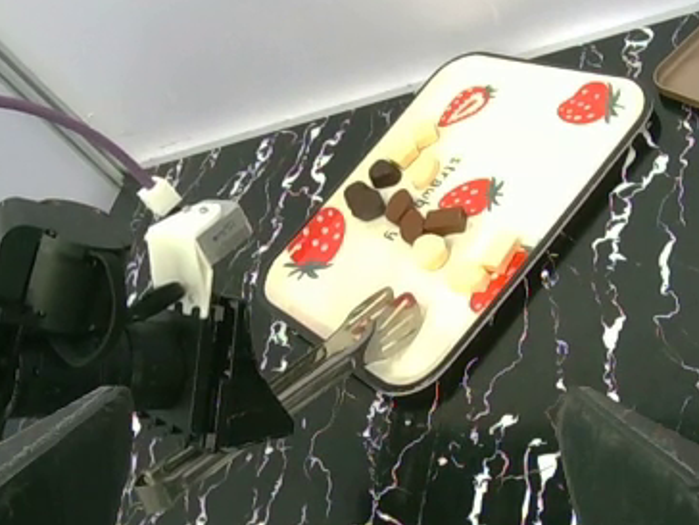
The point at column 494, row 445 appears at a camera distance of 53.8 centimeters.
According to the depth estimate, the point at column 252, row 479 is 63.6 centimeters from the camera.
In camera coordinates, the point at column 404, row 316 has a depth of 63.2 centimeters.
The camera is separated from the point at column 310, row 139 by 91.7 centimeters.
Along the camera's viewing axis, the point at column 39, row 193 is 105.3 centimeters out.
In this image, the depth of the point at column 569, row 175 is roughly 64.7 centimeters.
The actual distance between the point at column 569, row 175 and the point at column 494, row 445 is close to 24.7 centimeters.
